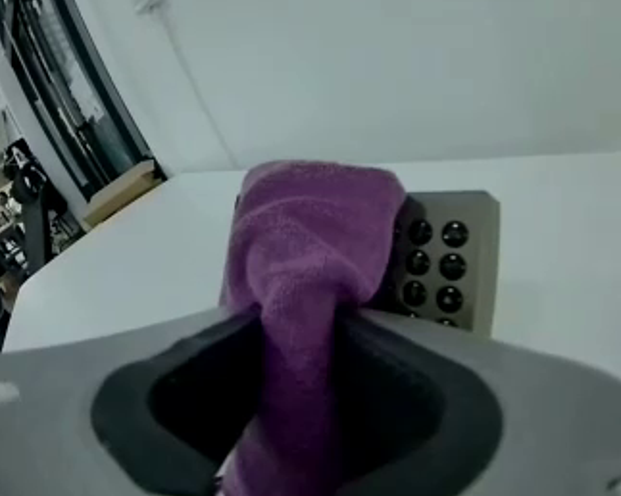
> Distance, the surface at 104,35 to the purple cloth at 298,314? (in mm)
1024 mm
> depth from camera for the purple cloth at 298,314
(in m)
0.101 m
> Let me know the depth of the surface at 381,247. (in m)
0.111 m
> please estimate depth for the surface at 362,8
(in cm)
32.6 cm
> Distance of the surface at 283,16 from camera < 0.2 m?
no
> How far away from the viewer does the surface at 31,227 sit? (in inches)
41.6 in
